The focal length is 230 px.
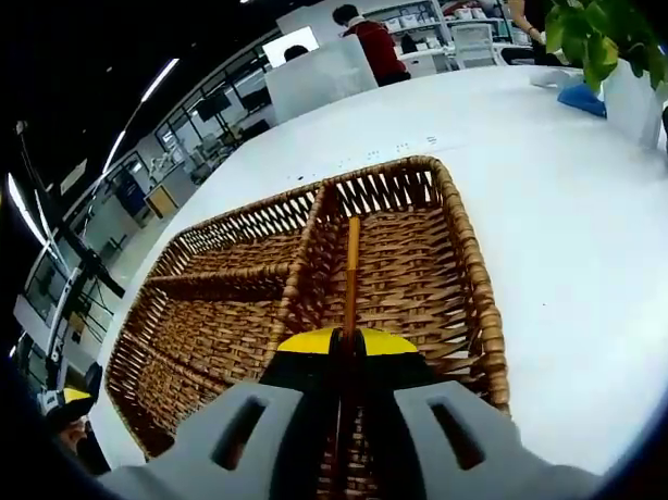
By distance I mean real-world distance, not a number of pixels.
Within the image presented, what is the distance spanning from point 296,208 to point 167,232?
536mm

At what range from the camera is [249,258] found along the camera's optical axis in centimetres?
24.1

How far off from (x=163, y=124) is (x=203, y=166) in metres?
1.864

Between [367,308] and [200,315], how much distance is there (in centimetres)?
18.0

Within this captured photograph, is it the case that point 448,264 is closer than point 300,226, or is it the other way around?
point 448,264

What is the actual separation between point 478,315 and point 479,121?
33.2 centimetres

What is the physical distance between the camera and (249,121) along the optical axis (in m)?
3.408

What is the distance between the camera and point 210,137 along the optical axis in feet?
13.455

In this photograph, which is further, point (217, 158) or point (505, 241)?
point (217, 158)

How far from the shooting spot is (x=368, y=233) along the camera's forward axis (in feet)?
0.608

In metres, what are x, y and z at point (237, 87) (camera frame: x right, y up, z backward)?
(-2.166, 3.517, -3.830)

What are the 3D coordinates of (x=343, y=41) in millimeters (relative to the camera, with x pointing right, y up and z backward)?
(29, 816, -634)

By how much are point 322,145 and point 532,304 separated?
42.7cm

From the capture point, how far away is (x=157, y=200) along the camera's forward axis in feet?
12.459

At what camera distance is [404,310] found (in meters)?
0.133

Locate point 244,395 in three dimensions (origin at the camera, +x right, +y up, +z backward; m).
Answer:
(-0.029, -0.047, -0.059)

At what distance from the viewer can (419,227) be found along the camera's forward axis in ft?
0.552

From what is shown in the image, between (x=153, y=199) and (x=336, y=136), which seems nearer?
(x=336, y=136)

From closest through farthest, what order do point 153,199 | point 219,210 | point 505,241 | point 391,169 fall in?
point 505,241, point 391,169, point 219,210, point 153,199

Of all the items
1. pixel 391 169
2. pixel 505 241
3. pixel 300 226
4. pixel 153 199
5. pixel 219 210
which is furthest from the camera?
pixel 153 199

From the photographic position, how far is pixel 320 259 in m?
0.159

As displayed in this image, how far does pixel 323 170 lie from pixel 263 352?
0.875 feet

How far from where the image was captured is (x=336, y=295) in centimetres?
15.9
